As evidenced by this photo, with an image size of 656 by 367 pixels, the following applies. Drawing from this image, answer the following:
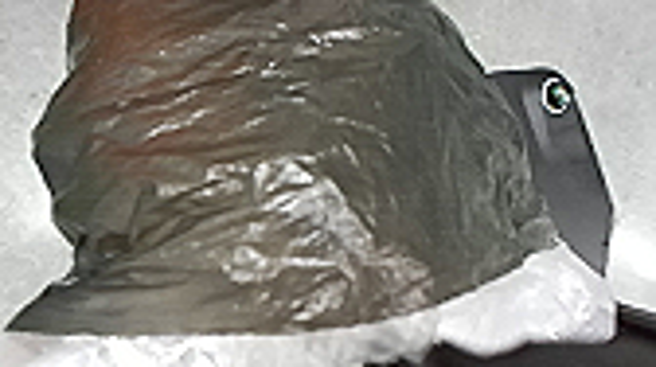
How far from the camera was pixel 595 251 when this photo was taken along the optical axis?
513 mm

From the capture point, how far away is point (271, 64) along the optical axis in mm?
150

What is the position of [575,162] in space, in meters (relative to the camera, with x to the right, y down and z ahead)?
(0.382, -0.033, 0.545)

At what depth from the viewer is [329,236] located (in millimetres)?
130

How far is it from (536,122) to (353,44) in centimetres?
49.2

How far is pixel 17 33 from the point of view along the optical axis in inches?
25.45

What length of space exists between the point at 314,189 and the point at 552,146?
1.767ft

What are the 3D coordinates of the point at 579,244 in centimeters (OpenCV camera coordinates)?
(36.3, 8.7, 51.0)

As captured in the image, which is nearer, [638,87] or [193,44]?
[193,44]

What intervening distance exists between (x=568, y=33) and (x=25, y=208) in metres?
1.403

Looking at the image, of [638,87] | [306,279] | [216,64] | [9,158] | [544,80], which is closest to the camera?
[306,279]

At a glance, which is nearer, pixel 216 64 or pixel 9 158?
pixel 216 64

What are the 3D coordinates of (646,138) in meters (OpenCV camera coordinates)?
(0.966, -0.137, 1.073)

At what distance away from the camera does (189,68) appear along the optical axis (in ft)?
0.499

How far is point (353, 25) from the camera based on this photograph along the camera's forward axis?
0.525 ft

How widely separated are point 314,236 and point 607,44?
4.368 feet

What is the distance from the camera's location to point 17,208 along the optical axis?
2.059 ft

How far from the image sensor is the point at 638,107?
41.90 inches

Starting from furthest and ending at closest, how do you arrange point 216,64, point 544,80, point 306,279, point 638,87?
1. point 638,87
2. point 544,80
3. point 216,64
4. point 306,279

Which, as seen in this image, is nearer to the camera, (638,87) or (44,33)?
(44,33)

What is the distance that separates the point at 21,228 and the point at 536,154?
2.861 ft

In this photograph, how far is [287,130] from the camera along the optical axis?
139mm

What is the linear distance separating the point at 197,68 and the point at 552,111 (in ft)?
1.866
